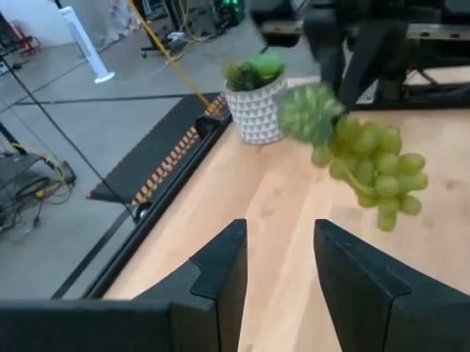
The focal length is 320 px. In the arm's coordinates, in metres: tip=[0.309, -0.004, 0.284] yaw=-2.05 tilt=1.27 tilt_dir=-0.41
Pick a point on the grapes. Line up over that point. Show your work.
Grapes: at (381, 168)
Spot straight below the gripper: below the picture
Gap right in the picture ≈ 0.078 m
Gap up in the picture ≈ 0.130 m
Picture right, in the arm's axes = (cos(yaw), sin(yaw)) = (cos(-2.05), sin(-2.05)) = (-0.461, -0.887)
Picture up, in the arm's axes = (-sin(yaw), cos(yaw)) = (0.887, -0.461)
Move = gap right × picture right + gap up × picture up = 0.078 × (-0.461, -0.887) + 0.130 × (0.887, -0.461) = (0.079, -0.129) m
Goal = tip + move = (0.309, -0.004) + (0.079, -0.129) = (0.388, -0.133) m
Distance to move = √(0.079² + (-0.129)²) = 0.151 m
Lined up before moving (within 0.02 m)? 0.151 ≥ 0.02, so no
